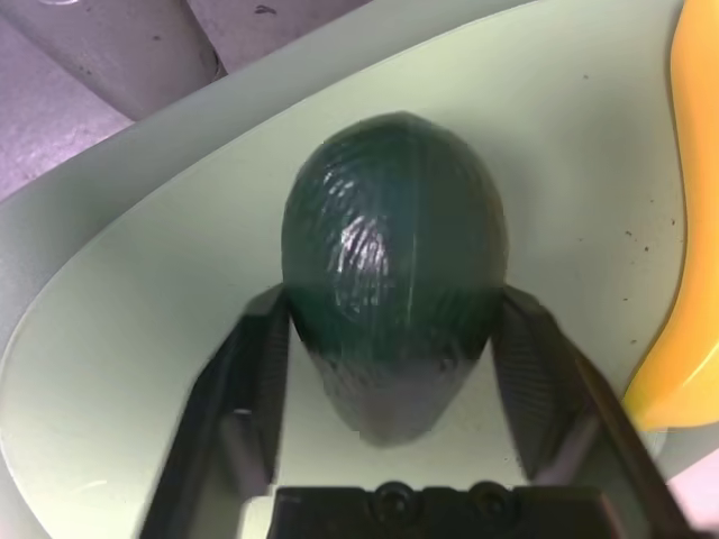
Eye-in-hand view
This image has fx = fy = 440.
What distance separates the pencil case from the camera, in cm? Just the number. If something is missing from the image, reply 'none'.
none
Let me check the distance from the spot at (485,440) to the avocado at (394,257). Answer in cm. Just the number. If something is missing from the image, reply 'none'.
10.7
